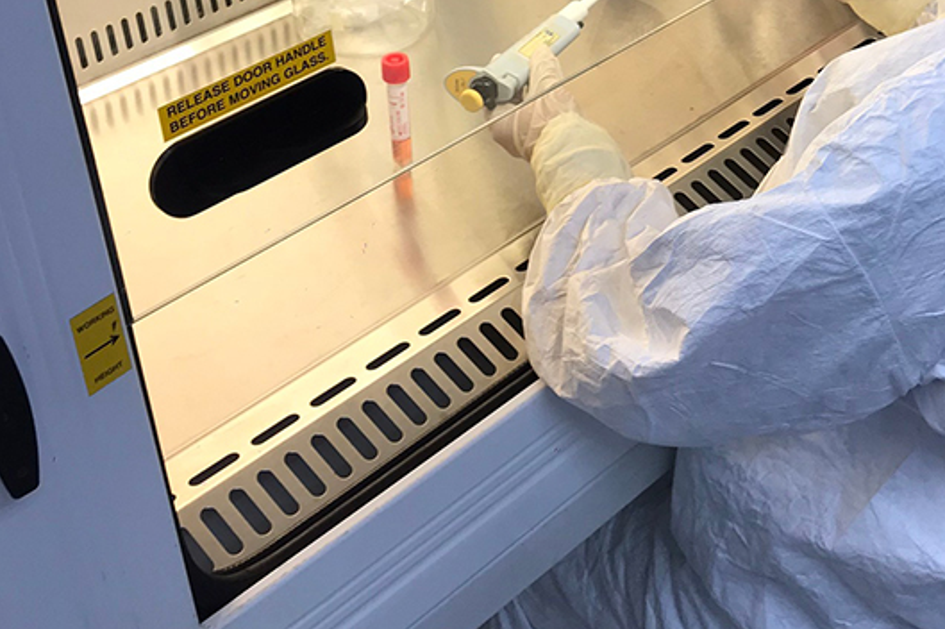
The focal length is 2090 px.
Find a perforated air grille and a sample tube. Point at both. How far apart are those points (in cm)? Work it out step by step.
Perforated air grille: at (417, 370), depth ≈ 143.6 cm
Sample tube: at (399, 106), depth ≈ 148.1 cm
Offset across the image ≈ 18.1 cm
Depth offset = 148.1 − 143.6 = 4.5 cm
Distance = √(offset across the image² + depth offset²) = √(18.1² + 4.5²) = 18.7 cm
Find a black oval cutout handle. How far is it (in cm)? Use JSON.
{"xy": [258, 142], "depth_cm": 133.5}
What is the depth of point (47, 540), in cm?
116.8
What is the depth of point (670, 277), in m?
1.401
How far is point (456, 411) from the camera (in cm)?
142.2
